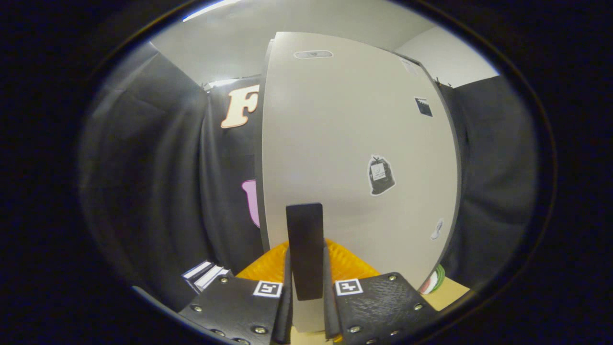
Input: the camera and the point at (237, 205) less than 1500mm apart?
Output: yes
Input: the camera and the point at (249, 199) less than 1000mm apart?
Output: yes
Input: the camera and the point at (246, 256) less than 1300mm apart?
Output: yes
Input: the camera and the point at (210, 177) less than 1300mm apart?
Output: yes
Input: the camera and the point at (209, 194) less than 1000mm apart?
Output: yes
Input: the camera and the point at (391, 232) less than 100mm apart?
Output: no
